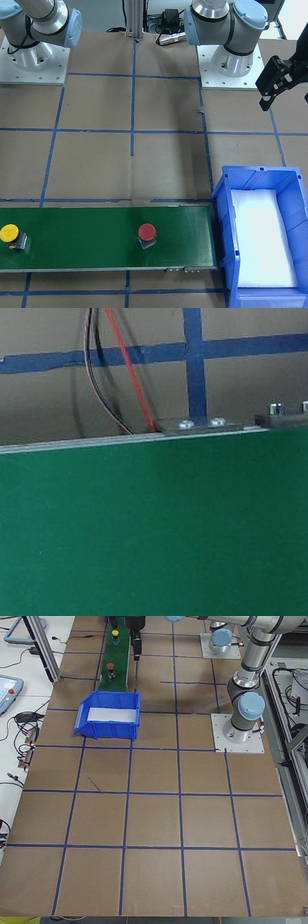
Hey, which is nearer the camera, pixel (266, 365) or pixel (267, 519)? Pixel (267, 519)
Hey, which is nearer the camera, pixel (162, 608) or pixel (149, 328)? Pixel (162, 608)
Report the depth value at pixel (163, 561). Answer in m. 0.247 m
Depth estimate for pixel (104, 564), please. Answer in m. 0.245 m
